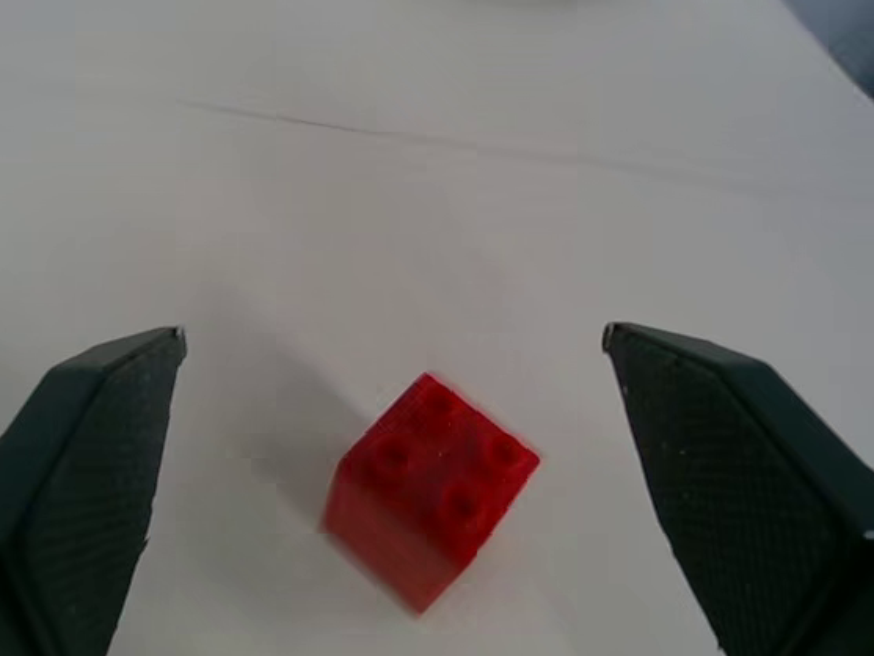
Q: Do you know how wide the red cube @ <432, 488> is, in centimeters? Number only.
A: 3
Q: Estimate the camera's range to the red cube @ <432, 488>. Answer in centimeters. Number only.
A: 12
